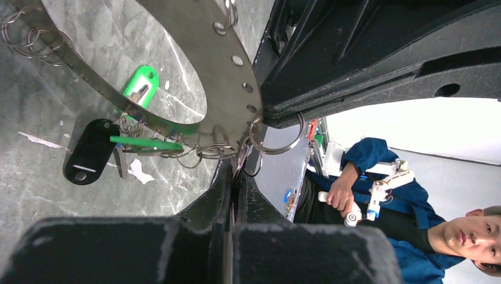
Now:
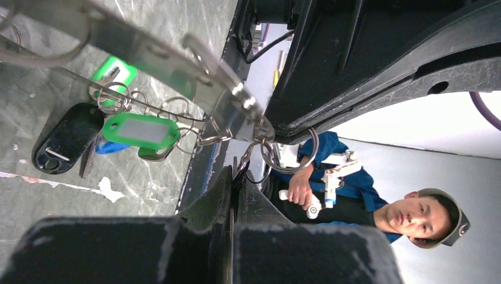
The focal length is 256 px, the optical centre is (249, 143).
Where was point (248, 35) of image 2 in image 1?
[284, 36]
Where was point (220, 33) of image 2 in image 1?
[254, 34]
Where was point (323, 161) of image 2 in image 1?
[369, 169]
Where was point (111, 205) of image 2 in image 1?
[141, 186]
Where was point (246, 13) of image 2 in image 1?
[282, 15]
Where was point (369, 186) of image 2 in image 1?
[423, 201]
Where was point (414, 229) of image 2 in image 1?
[480, 252]
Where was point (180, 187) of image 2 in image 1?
[210, 179]
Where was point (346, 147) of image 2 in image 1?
[396, 156]
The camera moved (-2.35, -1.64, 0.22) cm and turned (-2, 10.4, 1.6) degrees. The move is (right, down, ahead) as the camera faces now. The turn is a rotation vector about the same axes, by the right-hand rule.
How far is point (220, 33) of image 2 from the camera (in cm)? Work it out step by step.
Match in image 1: (254, 34)
Lens distortion: small
Corrected for the turn = (254, 34) rotated by (2, -10.4, -1.6) degrees = (204, 22)
Parallax in x = 204 - 220 = -16 px
Pixels from centre = 204 - 249 = -45 px
Depth = (focal length * move right - pixels from centre * move ahead) / parallax = (256 * (-2.35) - (-45) * 0.22) / (-16) = (-601.6 - (-9.9)) / (-16) = -591.7 / (-16) = 37.0 cm
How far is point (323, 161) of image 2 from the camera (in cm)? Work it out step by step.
Match in image 1: (369, 169)
Lens distortion: small
Corrected for the turn = (369, 169) rotated by (2, -10.4, -1.6) degrees = (317, 156)
Parallax in x = 317 - 323 = -6 px, too small to triangulate
Depth ~ 110.9 cm
